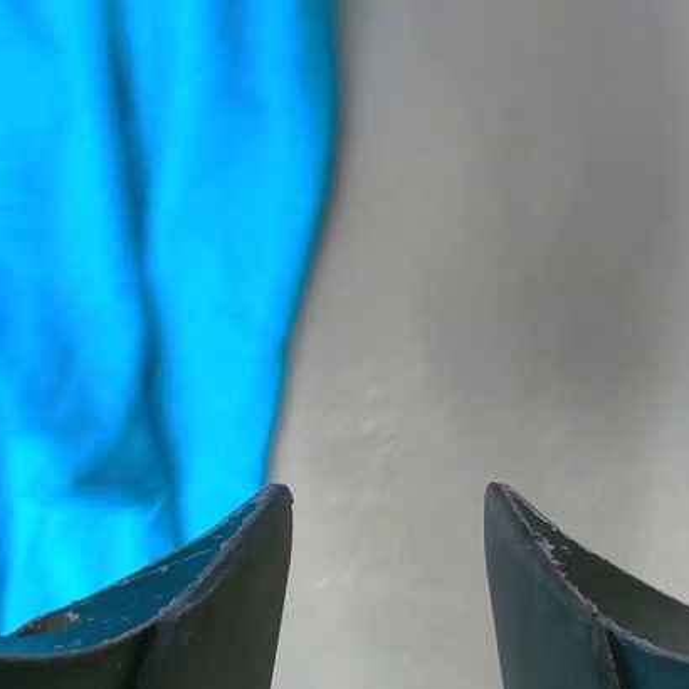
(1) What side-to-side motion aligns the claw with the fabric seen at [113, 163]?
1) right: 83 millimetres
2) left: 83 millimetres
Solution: 2
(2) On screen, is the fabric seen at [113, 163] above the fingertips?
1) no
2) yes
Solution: 2
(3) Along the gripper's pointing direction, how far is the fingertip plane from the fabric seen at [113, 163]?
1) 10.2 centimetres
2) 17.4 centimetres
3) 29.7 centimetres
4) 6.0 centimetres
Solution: 1
